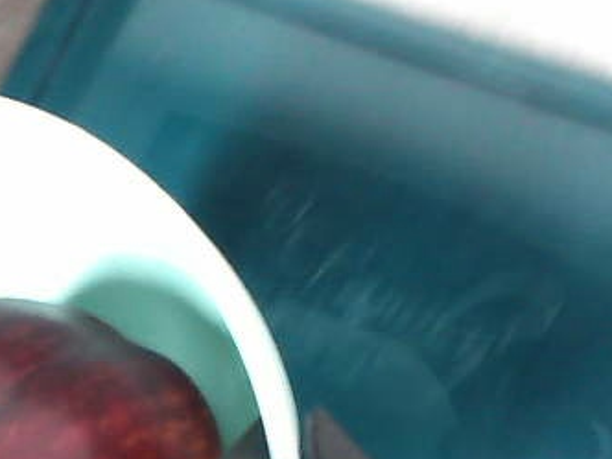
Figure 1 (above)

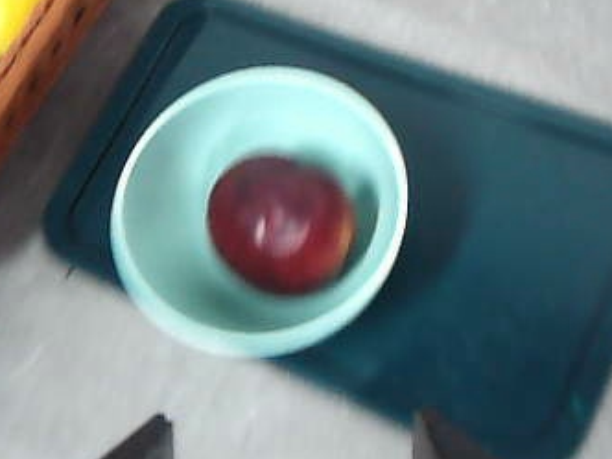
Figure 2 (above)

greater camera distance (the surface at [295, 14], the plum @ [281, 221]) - The surface at [295, 14].
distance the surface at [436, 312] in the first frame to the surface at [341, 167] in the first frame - 1.9 inches.
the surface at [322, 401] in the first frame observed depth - 8.6 inches.
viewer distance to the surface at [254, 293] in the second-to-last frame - 9.1 inches.
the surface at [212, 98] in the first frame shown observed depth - 9.8 inches.
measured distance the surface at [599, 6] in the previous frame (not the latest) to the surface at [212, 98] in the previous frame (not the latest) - 4.4 inches.
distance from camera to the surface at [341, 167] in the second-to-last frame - 9.2 inches.
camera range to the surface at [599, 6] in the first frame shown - 9.0 inches.
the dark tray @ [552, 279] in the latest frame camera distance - 14.1 inches.
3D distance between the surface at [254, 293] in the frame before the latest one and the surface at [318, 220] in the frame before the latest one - 1.1 inches.
